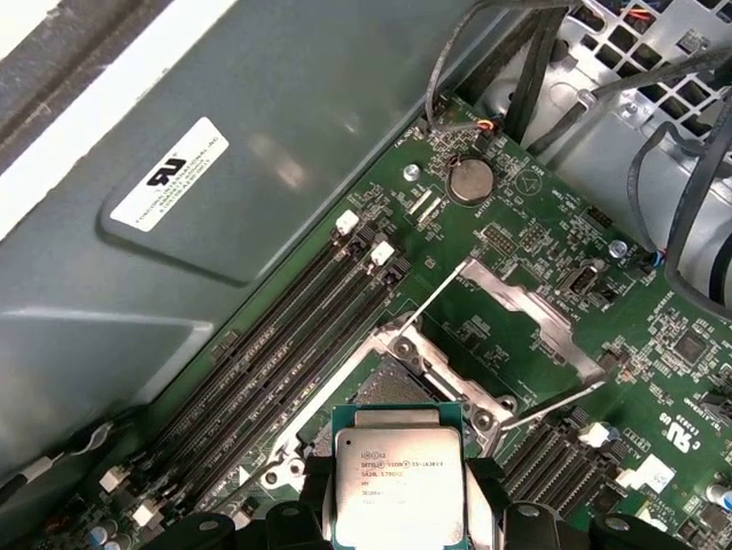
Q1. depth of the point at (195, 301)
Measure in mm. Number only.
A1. 171

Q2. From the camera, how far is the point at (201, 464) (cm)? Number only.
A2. 20.3

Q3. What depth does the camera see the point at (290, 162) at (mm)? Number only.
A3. 150

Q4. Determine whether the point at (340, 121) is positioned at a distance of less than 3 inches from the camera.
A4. no

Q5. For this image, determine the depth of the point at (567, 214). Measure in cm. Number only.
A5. 21.0

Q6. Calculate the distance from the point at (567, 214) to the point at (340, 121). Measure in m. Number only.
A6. 0.117

